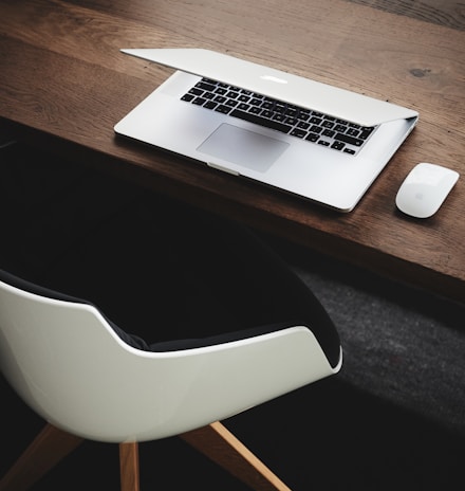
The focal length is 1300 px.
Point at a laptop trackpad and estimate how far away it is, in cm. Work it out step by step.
Location: (243, 147)
Edge pixels: (204, 141), (280, 153)
Span in the image = sqrt((280 - 204)**2 + (153 - 141)**2) = 77 px
True span ~ 10.6 cm
Depth = focal length * true span / span in the image = 1300 * 10.6 / 77 = 179.0 cm
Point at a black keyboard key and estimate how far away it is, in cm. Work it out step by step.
Location: (261, 121)
Edge pixels: (230, 112), (290, 129)
Span in the image = sqrt((290 - 230)**2 + (129 - 112)**2) = 62 px
True span ~ 8.6 cm
Depth = focal length * true span / span in the image = 1300 * 8.6 / 62 = 180.3 cm
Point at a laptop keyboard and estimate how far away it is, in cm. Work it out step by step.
Location: (280, 116)
Edge pixels: (191, 89), (365, 142)
Span in the image = sqrt((365 - 191)**2 + (142 - 89)**2) = 182 px
True span ~ 25.6 cm
Depth = focal length * true span / span in the image = 1300 * 25.6 / 182 = 182.9 cm
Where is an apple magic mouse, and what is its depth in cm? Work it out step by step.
Location: (425, 189)
Edge pixels: (401, 211), (450, 169)
Span in the image = sqrt((450 - 401)**2 + (211 - 169)**2) = 65 px
True span ~ 8.4 cm
Depth = focal length * true span / span in the image = 1300 * 8.4 / 65 = 168.0 cm
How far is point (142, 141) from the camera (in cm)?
179.6
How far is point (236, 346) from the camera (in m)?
1.644
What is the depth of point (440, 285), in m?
1.652
